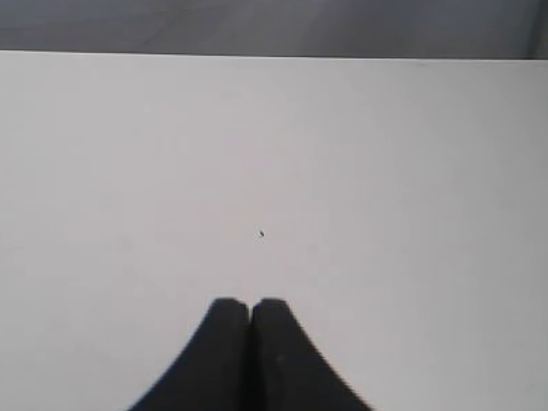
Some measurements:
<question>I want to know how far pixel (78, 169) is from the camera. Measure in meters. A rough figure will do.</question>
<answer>Maybe 0.46m.</answer>
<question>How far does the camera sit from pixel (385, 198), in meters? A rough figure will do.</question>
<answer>About 0.46m from the camera.</answer>
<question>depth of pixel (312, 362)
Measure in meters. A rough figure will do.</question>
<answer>Roughly 0.09m from the viewpoint.</answer>
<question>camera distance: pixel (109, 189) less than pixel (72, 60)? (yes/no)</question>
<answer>yes</answer>
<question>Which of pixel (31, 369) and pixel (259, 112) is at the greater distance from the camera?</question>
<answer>That's pixel (259, 112).</answer>
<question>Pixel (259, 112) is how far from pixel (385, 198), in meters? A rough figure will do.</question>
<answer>Close to 0.14m.</answer>
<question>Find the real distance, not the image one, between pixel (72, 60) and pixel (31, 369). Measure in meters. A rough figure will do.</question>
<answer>I'd say 0.36m.</answer>
